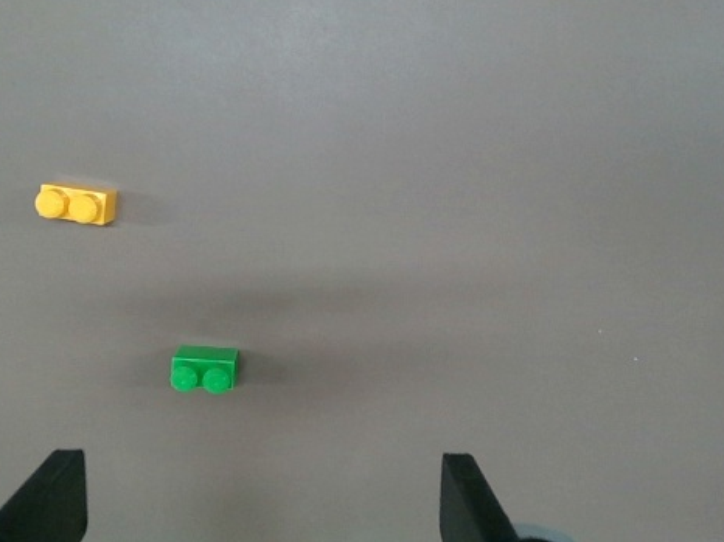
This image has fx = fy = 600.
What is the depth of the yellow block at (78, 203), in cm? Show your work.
Physical size ≈ 7.2 cm
Endpoints: (36, 198), (115, 208)
Size in pixels = √((115 − 36)² + (208 − 198)²) = 80 px
Distance = focal length × physical size / size in pixels = 600 × 7.2 / 80 = 54.0 cm
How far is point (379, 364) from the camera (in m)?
0.65
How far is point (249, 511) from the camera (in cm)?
67.8
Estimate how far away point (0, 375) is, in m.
0.64
